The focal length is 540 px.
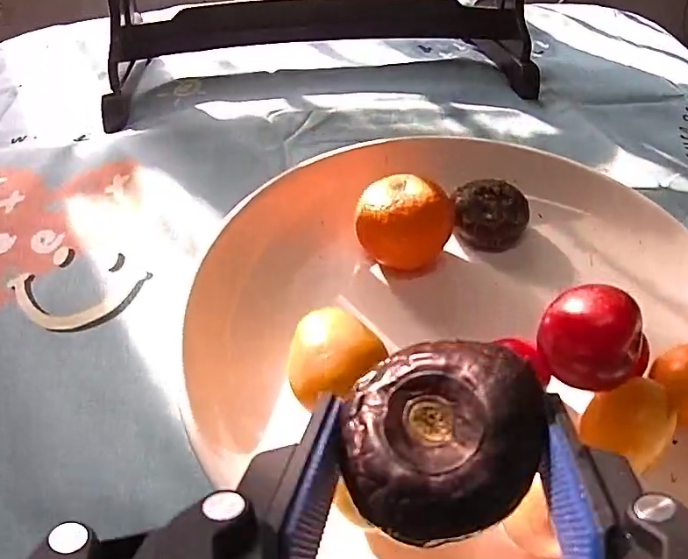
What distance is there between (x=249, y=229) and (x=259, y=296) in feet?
0.106

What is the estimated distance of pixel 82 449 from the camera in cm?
19.3

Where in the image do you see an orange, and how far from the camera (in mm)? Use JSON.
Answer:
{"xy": [402, 222], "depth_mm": 236}

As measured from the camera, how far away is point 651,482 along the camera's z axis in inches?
6.90

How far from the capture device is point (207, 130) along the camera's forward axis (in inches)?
13.70

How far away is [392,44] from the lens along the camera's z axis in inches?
19.41

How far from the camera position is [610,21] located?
0.570 metres

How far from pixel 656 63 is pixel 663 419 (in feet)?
1.578

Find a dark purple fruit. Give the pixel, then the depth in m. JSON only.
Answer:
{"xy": [443, 456], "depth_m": 0.099}

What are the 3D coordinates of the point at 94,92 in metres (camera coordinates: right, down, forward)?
(-0.222, -0.156, 0.412)

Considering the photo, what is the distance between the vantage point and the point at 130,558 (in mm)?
73

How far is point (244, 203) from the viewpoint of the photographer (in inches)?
9.74

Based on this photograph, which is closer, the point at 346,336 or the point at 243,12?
the point at 346,336

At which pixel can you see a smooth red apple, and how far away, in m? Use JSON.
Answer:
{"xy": [590, 337], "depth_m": 0.167}

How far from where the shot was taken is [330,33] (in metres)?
0.430

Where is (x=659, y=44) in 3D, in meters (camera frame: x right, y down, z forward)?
(0.370, -0.288, 0.523)

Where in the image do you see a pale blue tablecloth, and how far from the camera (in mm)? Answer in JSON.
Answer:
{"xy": [0, 413], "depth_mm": 199}

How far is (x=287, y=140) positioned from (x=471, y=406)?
0.275 metres

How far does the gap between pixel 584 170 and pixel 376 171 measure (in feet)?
0.388

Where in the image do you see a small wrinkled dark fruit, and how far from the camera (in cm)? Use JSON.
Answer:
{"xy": [492, 214], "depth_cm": 26.2}

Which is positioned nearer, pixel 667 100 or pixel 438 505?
pixel 438 505

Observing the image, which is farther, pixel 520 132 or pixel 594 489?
pixel 520 132

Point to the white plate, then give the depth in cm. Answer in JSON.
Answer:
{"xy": [264, 272], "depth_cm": 24.3}
